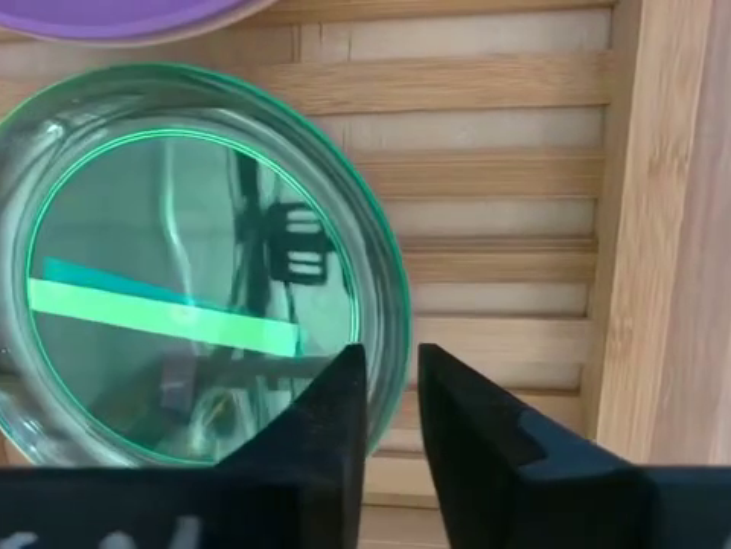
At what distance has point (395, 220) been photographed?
16.2 cm

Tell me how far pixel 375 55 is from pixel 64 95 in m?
0.098

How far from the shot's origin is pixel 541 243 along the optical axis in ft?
0.519

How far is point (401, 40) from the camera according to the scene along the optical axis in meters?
0.148

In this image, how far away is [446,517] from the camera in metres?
0.086

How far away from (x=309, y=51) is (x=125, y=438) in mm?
150

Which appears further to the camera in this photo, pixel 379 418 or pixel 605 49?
pixel 379 418

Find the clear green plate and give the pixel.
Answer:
(171,267)

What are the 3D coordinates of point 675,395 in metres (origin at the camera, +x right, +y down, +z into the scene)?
(0.105, 0.041, 0.169)

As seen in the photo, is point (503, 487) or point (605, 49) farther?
point (605, 49)

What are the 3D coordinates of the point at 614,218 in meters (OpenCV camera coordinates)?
(0.072, -0.016, 0.144)

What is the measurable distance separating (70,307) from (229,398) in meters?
0.065

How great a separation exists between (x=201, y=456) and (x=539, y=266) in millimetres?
134

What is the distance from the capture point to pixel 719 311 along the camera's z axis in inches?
6.36

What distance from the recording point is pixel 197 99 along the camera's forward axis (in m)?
0.149

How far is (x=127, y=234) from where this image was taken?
165 millimetres

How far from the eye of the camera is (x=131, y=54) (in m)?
0.154

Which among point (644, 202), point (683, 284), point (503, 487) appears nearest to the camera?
point (503, 487)
